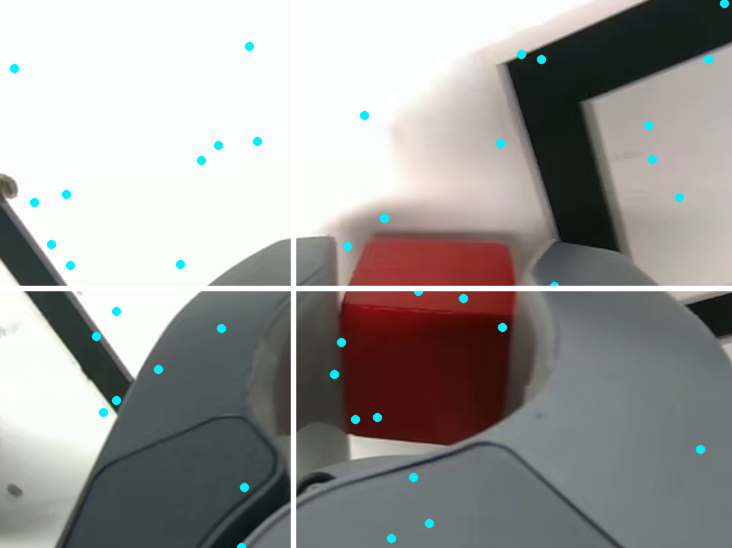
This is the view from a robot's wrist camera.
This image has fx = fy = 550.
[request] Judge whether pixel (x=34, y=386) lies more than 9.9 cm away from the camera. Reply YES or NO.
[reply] YES
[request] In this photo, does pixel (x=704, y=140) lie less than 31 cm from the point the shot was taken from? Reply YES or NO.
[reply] YES
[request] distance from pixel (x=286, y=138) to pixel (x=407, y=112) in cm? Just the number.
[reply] 3.8
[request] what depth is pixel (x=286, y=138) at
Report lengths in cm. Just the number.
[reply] 16.7
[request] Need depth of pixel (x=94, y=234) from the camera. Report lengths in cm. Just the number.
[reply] 19.1
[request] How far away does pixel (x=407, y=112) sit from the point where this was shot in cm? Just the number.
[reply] 16.0
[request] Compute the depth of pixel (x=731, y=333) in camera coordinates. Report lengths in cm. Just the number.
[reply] 17.7
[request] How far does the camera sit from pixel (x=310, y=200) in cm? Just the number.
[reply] 17.5
